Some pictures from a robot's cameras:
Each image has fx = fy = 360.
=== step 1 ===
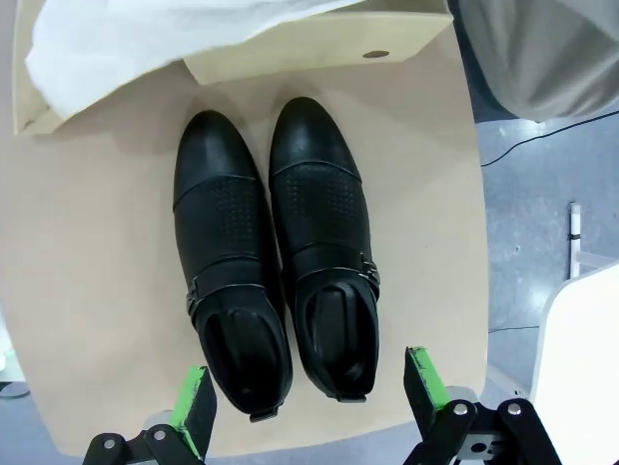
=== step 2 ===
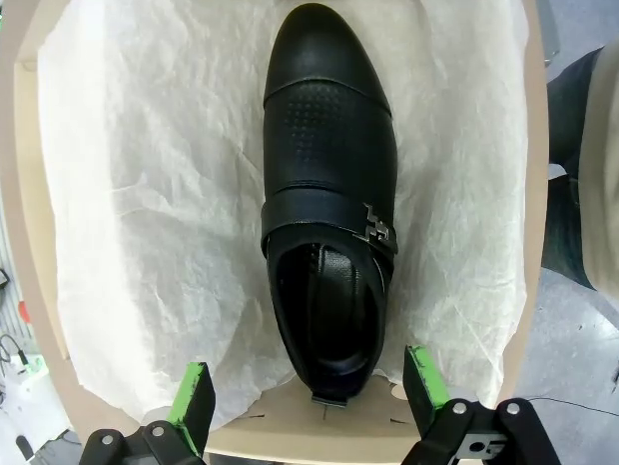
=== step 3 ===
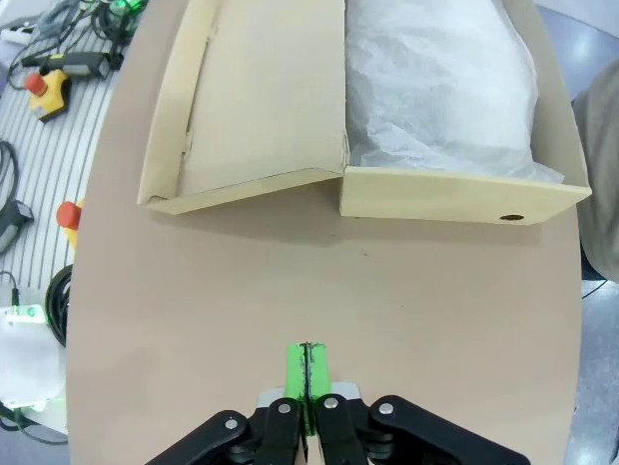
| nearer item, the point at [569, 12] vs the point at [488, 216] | the point at [488, 216] |
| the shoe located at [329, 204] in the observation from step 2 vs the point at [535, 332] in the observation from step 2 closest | the shoe located at [329, 204] in the observation from step 2 |
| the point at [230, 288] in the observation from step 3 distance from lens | 0.348 m |
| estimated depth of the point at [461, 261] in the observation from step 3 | 0.310 m |
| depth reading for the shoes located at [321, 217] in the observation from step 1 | 0.279 m |
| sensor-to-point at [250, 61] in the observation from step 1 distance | 0.283 m |
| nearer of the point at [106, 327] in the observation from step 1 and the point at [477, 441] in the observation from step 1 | the point at [477, 441] in the observation from step 1 |
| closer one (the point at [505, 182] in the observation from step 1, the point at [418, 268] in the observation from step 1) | the point at [418, 268] in the observation from step 1 |
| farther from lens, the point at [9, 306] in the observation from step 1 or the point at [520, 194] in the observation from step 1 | the point at [520, 194] in the observation from step 1 |
